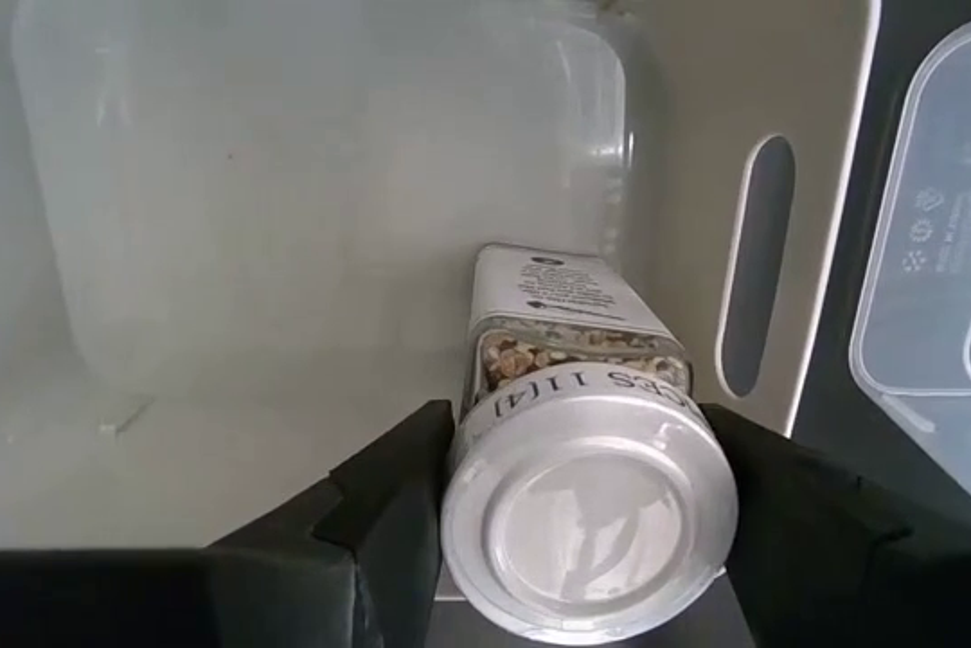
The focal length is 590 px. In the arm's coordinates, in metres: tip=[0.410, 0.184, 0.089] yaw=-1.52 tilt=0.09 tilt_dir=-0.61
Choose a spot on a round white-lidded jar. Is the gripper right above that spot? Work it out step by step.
Round white-lidded jar: at (585, 486)
Going straight down, the gripper lands at: (570, 426)
Offset right in the image ≈ -0.003 m
Offset up in the image ≈ 0.005 m (as if seen from straight overhead; perspective puts the point's pixel below the landing spot)
Image right, in the arm's axes = (cos(yaw), sin(yaw)) = (cos(-1.52), sin(-1.52)) = (0.051, -0.999)
Image up, in the arm's axes = (-sin(yaw), cos(yaw)) = (0.999, 0.051)
Move = offset right · image right + offset up · image up = -0.003 · (0.051, -0.999) + 0.005 · (0.999, 0.051) = (0.005, 0.003) m
Target = tip + move = (0.410, 0.184) + (0.005, 0.003) = (0.415, 0.187) m
Distance to move = √(0.005² + 0.003²) = 0.006 m
Lined up (within 0.02 m)? 0.006 < 0.02, so yes
